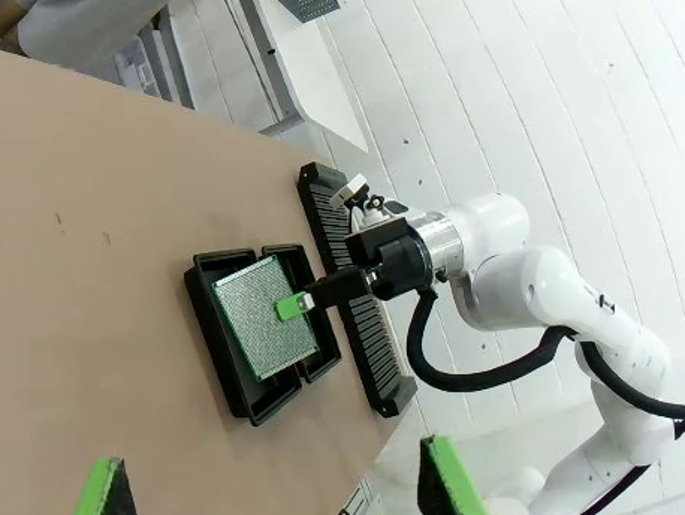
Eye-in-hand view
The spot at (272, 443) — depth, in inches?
23.7 in.
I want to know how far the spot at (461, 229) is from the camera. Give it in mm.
I'd say 648 mm.
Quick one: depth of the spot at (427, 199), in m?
2.109 m or so.
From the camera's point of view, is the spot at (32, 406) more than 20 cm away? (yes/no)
yes
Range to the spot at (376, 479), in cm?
Roughly 222.7 cm from the viewpoint.
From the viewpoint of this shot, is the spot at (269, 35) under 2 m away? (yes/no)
yes
